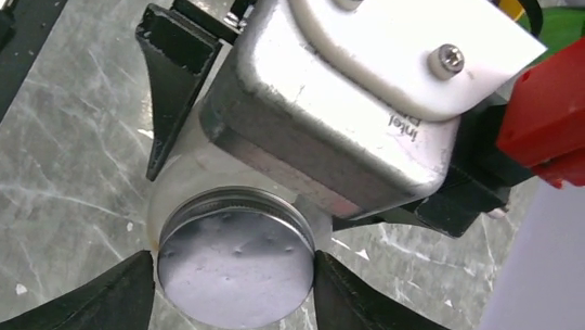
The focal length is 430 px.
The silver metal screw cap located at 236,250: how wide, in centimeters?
Approximately 5.1 cm
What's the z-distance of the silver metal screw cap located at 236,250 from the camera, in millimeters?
Approximately 137 mm
